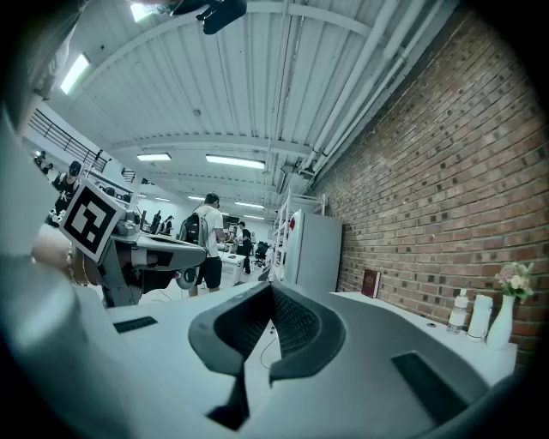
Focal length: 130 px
what is distance of the point at x=338, y=150 to the camera
Answer in m. Answer in JSON. Answer: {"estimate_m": 1.79}
Guess how far the point at x=275, y=179 is from the lens. Answer in m. Answer in JSON. Answer: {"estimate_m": 3.75}
Which sits in front relative to the camera, the point at x=325, y=170 or the point at x=372, y=245? Answer in JSON. Answer: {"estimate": "point at x=372, y=245"}
Estimate the distance from the camera to the point at x=183, y=131. Answer in m. Answer in JSON. Answer: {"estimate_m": 2.07}
